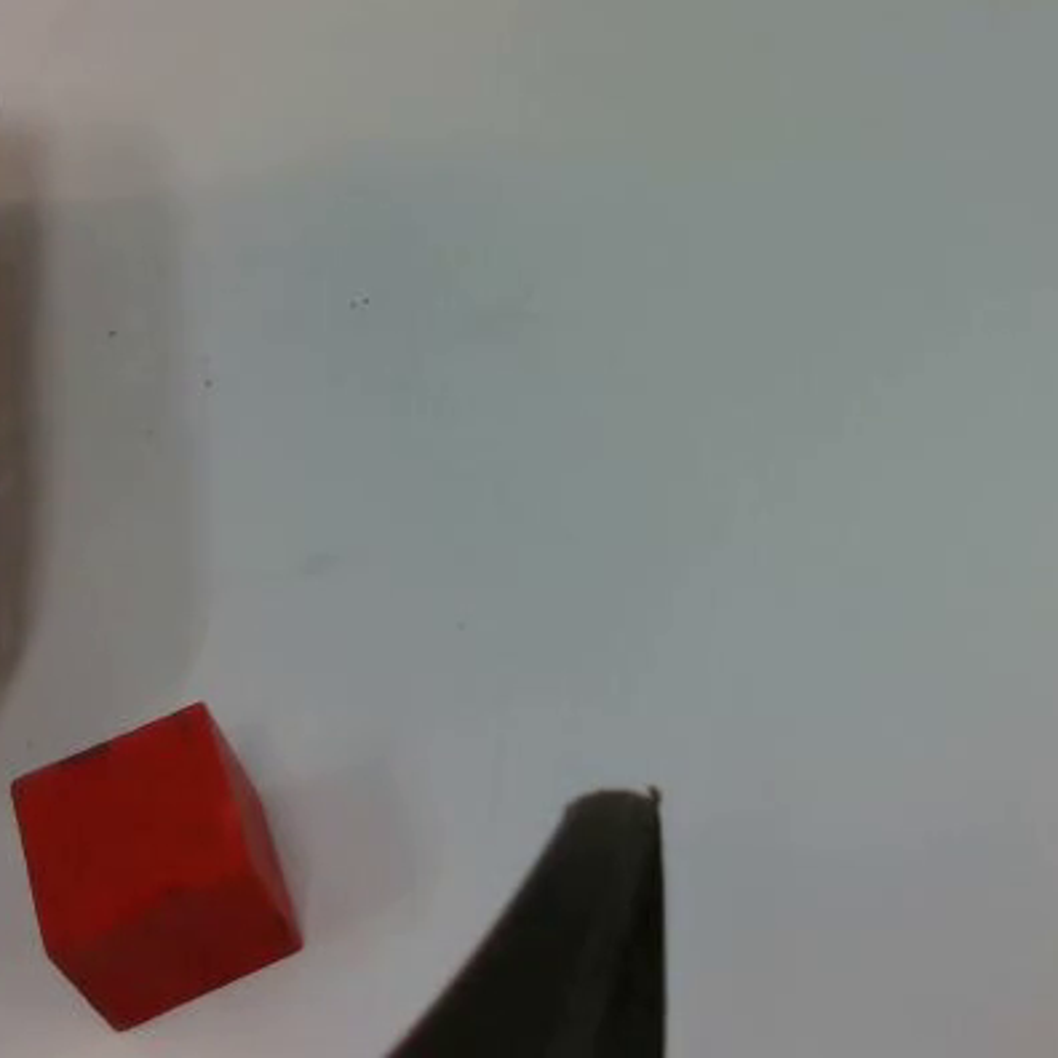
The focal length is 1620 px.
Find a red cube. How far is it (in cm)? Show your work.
Position in the image: (158, 891)
Edge pixels: (99, 747), (200, 991)
Span in the image = sqrt((200 - 99)**2 + (991 - 747)**2) = 264 px
Real span ~ 6.6 cm
Depth = focal length * real span / span in the image = 1620 * 6.6 / 264 = 40.5 cm
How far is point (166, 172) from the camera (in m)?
0.628
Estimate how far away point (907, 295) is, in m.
0.558
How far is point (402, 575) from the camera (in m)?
0.494
